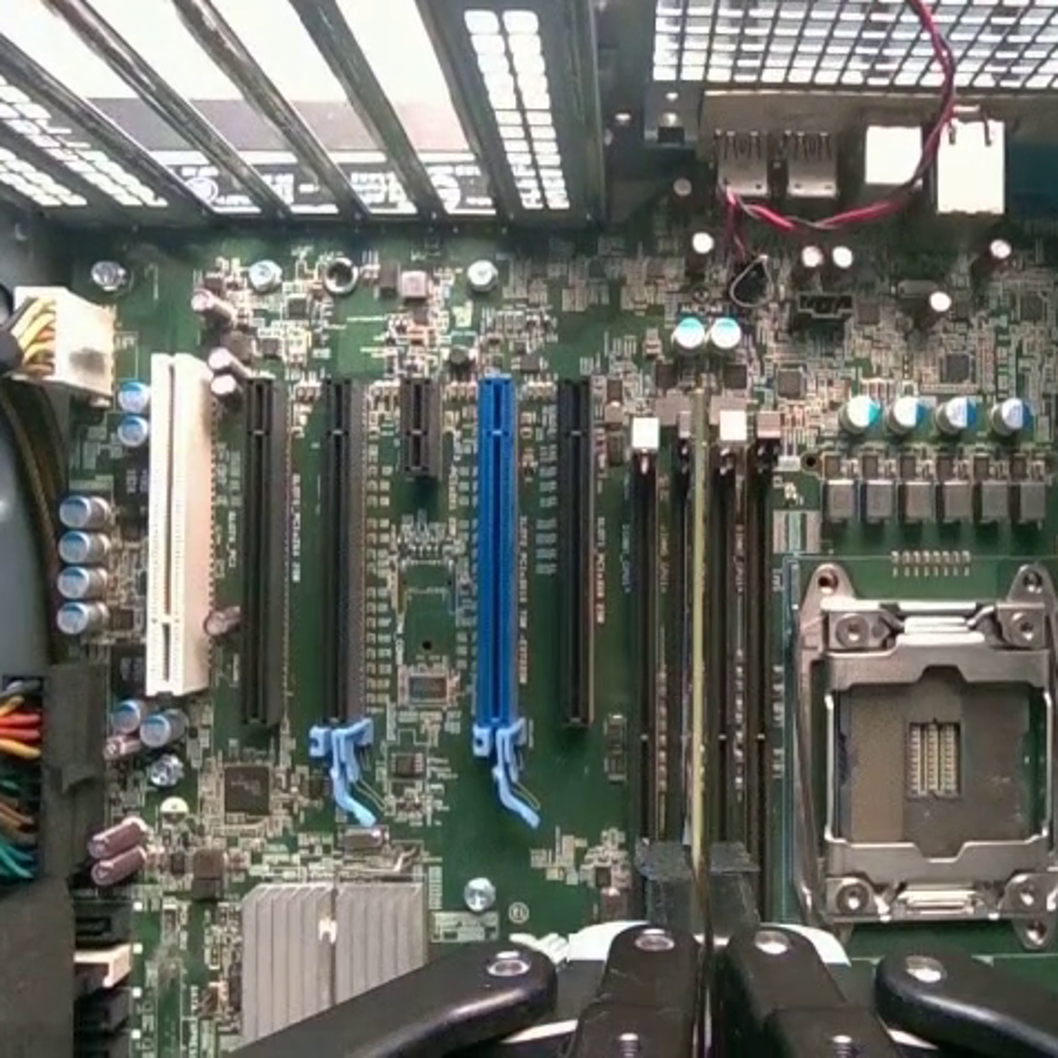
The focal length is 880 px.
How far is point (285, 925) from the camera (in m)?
0.223
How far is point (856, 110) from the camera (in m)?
0.212
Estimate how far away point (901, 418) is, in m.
0.233
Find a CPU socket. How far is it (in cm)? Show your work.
Pixel: (925, 719)
Opposite edges: (933, 601), (933, 919)
Apparent size = 919 - 601 = 318 px
Real size ~ 8.5 cm
Depth = focal length * real size / apparent size = 880 * 8.5 / 318 = 23.5 cm
